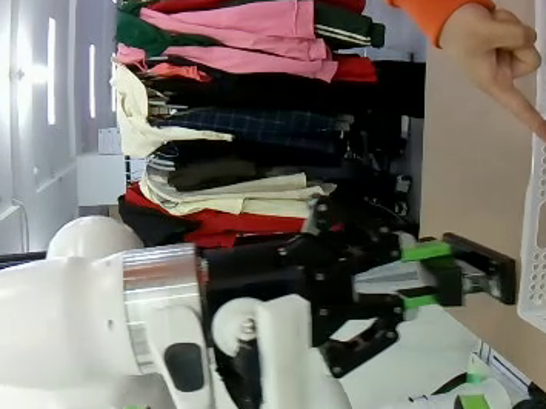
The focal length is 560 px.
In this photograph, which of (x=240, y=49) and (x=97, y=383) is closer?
(x=97, y=383)

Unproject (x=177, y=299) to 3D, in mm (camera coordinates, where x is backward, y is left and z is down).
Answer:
(-338, 59, 58)

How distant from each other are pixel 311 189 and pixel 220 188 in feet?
1.125

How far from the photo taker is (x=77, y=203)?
5909 millimetres

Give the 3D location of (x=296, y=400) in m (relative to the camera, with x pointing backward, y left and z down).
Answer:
(-0.286, -0.012, 0.105)

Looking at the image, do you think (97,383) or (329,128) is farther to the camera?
(329,128)

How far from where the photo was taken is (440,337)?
2090mm

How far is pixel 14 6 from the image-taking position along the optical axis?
3.598 meters

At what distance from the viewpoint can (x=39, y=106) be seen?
4.470m

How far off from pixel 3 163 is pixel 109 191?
2428 millimetres

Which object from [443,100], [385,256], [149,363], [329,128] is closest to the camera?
[149,363]

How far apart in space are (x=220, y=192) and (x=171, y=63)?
481mm

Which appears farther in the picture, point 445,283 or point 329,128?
point 329,128

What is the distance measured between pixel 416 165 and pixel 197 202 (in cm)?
165.1

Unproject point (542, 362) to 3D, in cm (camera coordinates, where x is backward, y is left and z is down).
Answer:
(-64.3, -34.8, 20.0)

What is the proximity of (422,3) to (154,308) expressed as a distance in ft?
1.156

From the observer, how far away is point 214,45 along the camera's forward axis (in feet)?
5.958

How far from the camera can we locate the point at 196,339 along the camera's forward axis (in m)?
0.328

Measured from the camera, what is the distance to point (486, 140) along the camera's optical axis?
777mm

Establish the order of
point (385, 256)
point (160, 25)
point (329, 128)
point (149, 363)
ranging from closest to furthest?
point (149, 363)
point (385, 256)
point (160, 25)
point (329, 128)

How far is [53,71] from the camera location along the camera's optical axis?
4846 mm

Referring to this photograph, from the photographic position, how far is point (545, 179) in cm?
55.7

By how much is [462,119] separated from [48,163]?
15.248 ft
